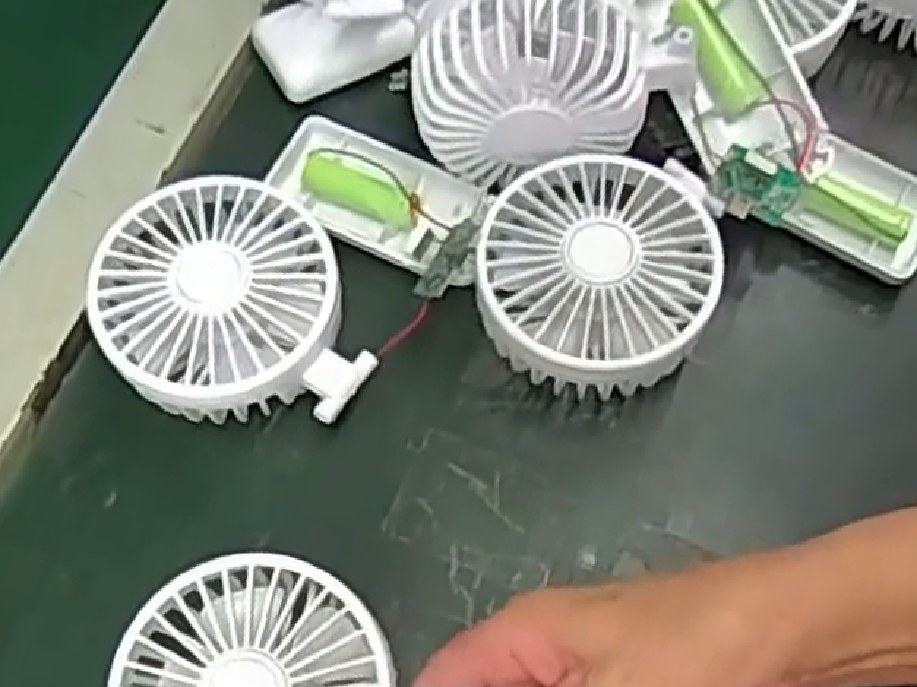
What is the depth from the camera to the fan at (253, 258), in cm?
40.5
